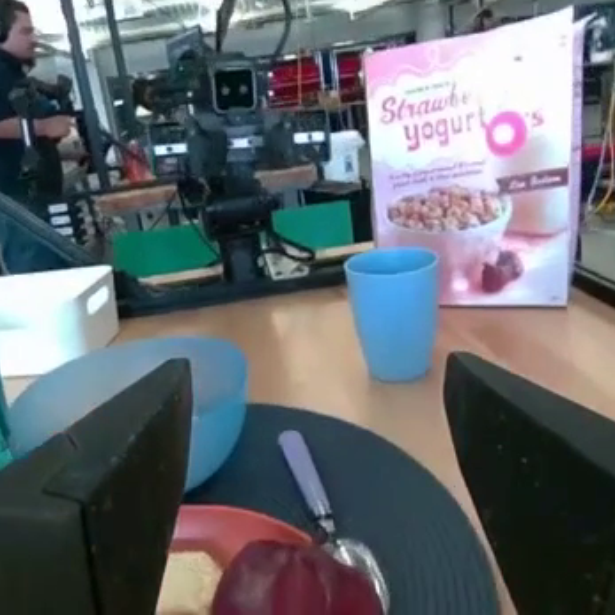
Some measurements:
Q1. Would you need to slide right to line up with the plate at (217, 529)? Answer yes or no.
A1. No

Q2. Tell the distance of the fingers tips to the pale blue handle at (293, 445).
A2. 320 mm

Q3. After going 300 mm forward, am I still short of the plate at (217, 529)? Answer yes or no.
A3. No

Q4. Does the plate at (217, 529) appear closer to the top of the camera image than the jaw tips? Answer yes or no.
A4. No

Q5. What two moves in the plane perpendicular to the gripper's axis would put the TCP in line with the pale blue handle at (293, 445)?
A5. 18 mm to the right, 192 mm down

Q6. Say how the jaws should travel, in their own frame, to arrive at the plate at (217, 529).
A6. 31 mm to the left, 182 mm down, 162 mm forward

